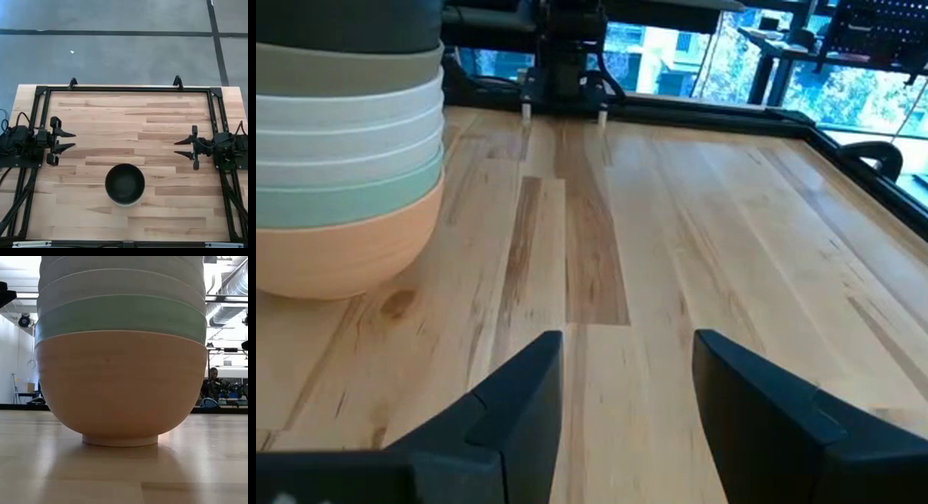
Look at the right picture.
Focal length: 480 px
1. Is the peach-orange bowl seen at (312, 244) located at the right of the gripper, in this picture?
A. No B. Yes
A
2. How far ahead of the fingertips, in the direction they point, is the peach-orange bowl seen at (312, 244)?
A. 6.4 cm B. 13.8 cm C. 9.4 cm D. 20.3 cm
B
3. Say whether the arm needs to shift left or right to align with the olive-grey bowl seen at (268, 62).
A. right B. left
B
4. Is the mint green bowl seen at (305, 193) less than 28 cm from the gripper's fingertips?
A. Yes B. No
A
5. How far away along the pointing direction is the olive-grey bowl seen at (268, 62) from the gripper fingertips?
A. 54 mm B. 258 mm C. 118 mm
C
